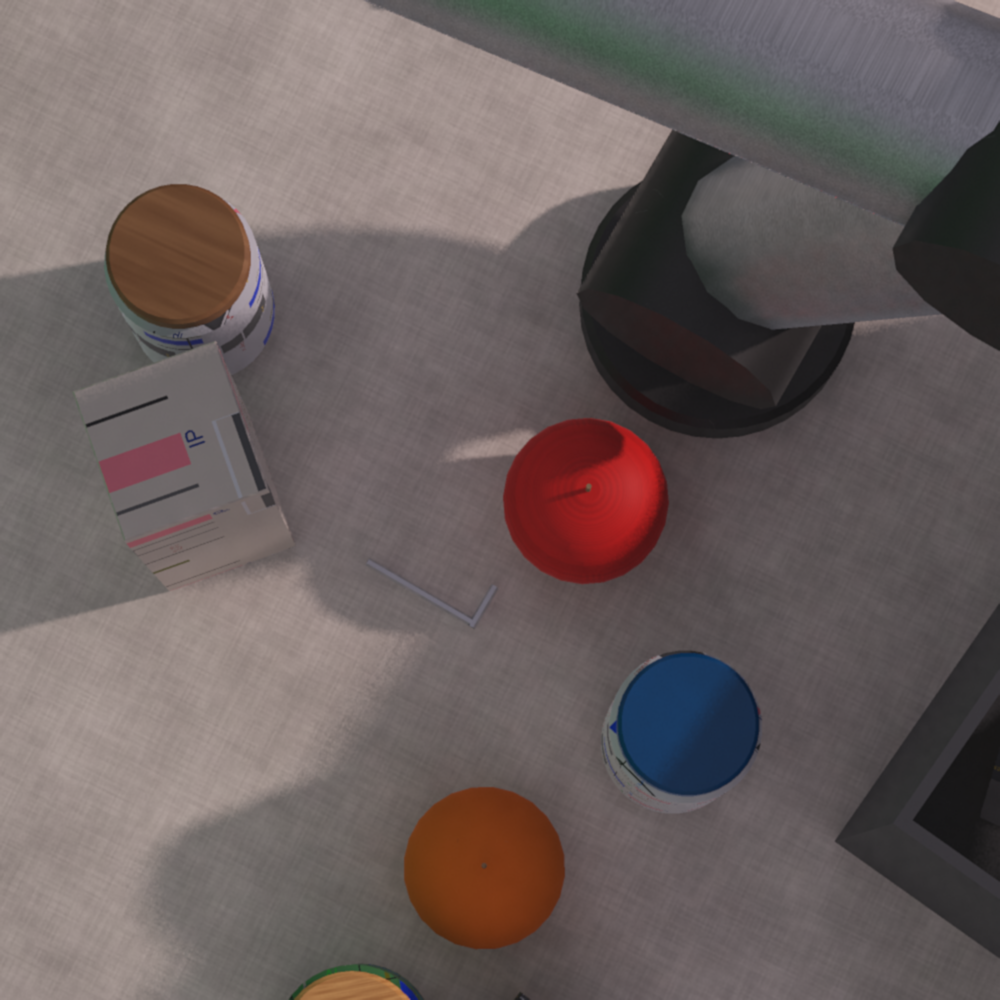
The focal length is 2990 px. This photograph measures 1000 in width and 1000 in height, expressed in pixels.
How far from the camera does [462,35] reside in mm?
1130

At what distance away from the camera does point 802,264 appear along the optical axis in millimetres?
1232

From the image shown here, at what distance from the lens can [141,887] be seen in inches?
58.67

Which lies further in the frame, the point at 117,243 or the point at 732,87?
the point at 117,243

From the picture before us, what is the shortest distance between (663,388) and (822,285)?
272mm

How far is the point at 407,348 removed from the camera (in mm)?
1531

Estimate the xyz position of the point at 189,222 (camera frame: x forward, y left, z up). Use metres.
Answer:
(1.401, 0.146, 0.130)

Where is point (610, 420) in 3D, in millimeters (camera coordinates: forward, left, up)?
(1526, -56, 41)

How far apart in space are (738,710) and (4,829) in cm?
38.4

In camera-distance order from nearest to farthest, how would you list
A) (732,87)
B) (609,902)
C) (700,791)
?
1. (732,87)
2. (700,791)
3. (609,902)

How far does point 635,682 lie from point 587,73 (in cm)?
36.2

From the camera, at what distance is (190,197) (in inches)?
55.24

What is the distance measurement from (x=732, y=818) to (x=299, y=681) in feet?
0.748

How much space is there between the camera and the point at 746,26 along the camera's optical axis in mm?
1063

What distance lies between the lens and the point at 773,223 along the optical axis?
1250 millimetres

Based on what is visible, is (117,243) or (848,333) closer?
(117,243)

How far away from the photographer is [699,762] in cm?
136.6
